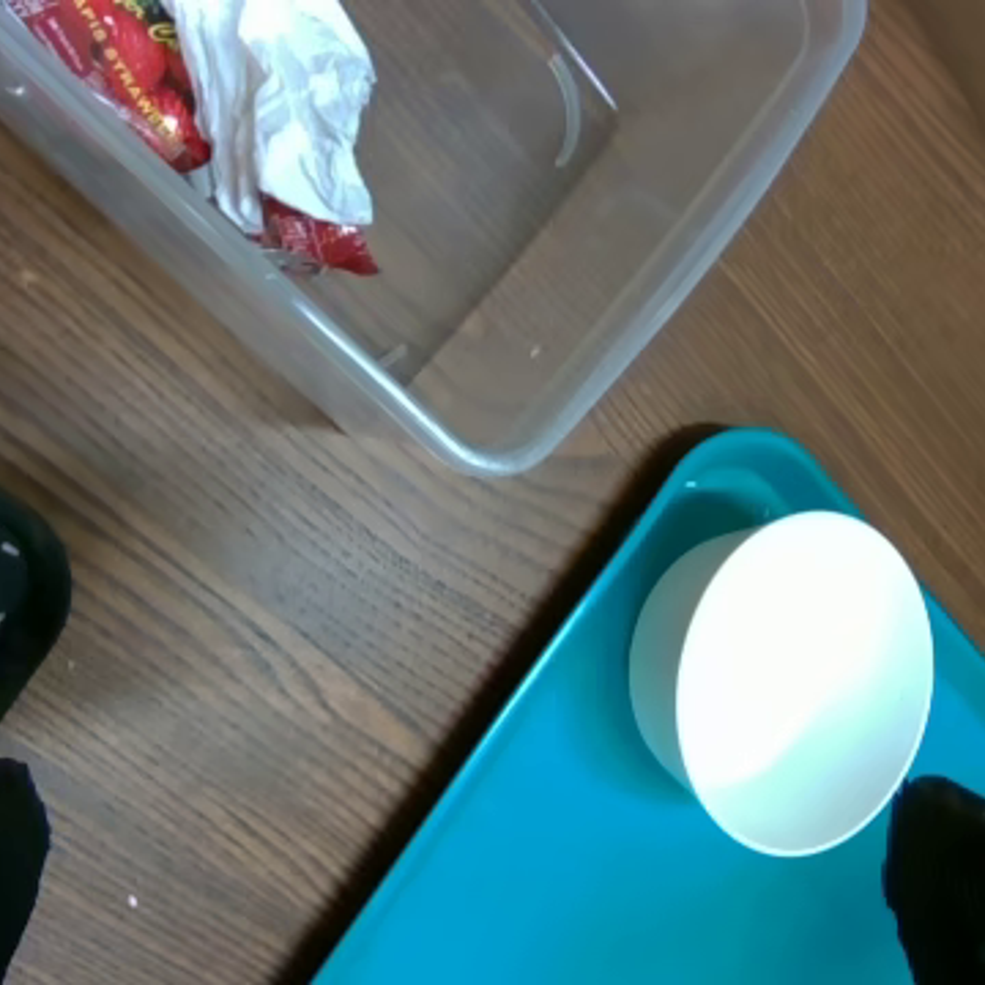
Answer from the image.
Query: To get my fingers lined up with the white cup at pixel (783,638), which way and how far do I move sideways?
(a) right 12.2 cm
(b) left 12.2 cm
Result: (a) right 12.2 cm
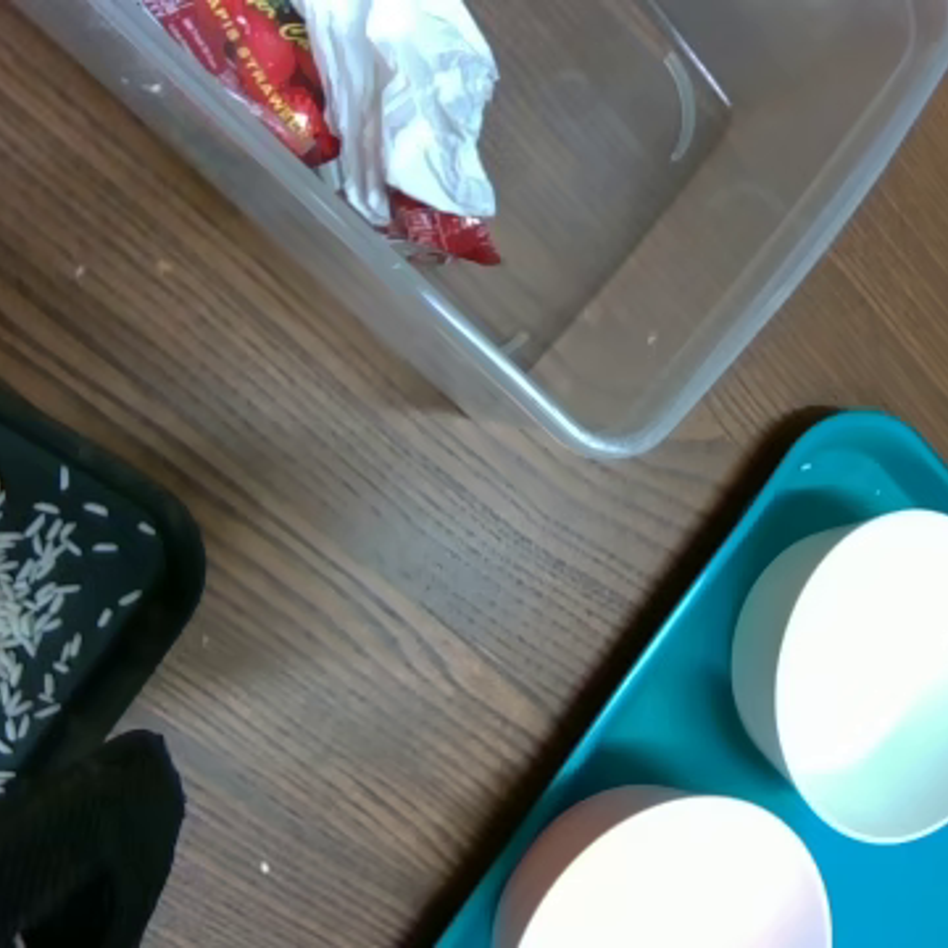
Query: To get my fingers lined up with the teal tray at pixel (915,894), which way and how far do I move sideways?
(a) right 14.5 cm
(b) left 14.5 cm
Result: (a) right 14.5 cm
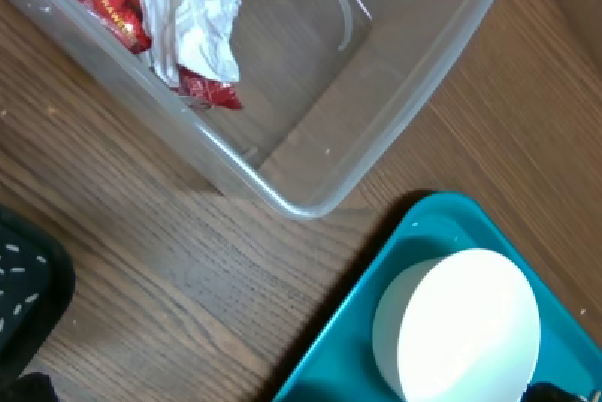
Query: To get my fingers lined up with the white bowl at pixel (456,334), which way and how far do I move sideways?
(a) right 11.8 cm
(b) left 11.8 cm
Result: (a) right 11.8 cm
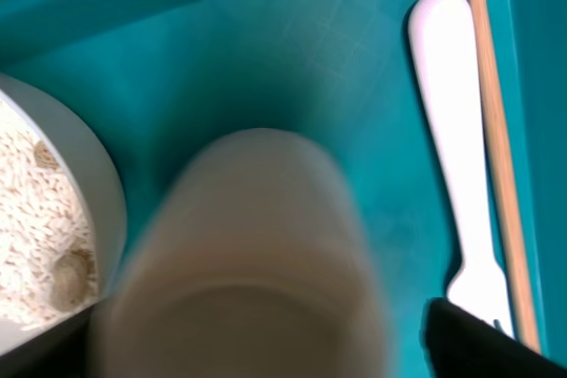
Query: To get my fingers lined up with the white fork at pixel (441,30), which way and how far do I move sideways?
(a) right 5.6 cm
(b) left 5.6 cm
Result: (a) right 5.6 cm
